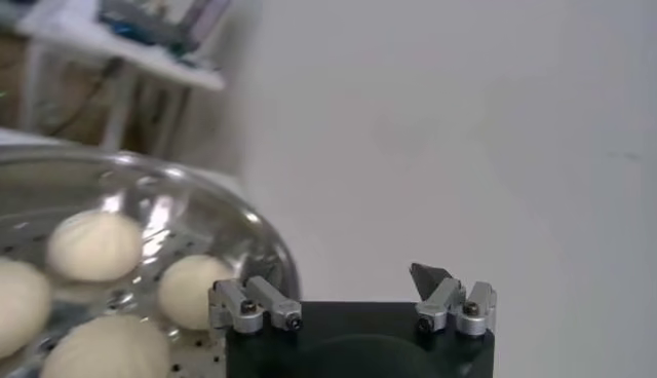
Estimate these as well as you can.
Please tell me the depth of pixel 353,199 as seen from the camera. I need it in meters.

roughly 0.584 meters

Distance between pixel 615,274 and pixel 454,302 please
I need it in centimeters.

roughly 23.2 centimeters

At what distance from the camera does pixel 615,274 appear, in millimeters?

roughly 297 millimeters

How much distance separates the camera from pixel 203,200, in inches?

roughly 16.1 inches

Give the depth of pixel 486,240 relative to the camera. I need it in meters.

roughly 0.392 meters

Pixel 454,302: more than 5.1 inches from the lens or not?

yes

